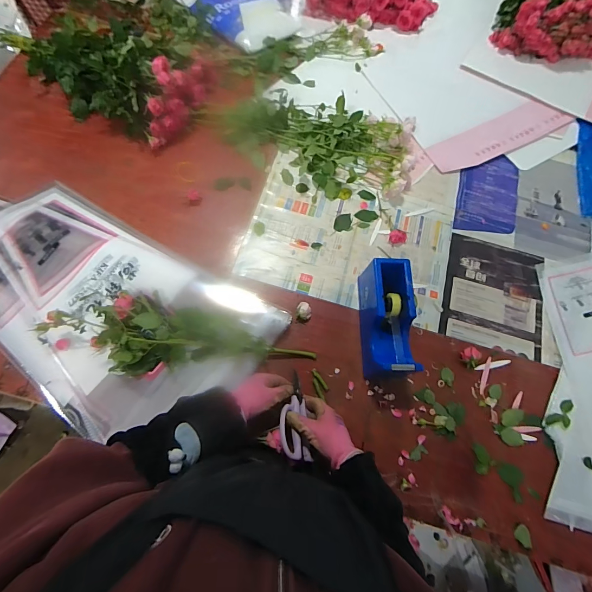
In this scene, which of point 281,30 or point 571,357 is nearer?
point 571,357

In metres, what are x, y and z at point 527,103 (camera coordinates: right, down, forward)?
(0.582, -0.484, 0.827)

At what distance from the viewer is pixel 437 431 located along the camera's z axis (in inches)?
22.81

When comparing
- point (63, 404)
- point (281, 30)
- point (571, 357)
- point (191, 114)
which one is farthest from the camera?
point (281, 30)

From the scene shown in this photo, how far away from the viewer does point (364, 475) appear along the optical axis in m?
0.439

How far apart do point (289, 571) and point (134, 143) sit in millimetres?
819

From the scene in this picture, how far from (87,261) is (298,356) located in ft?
1.424

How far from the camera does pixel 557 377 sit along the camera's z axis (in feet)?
1.996

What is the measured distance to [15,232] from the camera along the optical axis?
62.6cm

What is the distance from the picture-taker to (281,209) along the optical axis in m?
0.714

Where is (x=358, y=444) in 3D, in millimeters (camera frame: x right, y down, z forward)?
(107, 255, 565)

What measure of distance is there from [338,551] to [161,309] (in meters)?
0.481

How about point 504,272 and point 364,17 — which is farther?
point 364,17

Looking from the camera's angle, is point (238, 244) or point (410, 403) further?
point (238, 244)

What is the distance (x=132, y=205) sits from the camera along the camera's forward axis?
0.696 m

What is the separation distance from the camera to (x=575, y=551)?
50.8cm

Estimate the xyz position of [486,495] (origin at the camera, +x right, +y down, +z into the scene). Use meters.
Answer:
(0.313, 0.328, 0.543)

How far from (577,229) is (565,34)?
19.52 inches

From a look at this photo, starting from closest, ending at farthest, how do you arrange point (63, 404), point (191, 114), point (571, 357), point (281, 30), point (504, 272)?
point (63, 404), point (571, 357), point (504, 272), point (191, 114), point (281, 30)

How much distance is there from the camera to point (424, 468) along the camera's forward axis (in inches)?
21.94

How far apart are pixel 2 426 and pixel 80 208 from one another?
99.4cm

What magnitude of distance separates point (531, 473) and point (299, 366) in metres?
0.423

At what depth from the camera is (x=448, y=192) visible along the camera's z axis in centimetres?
75.2
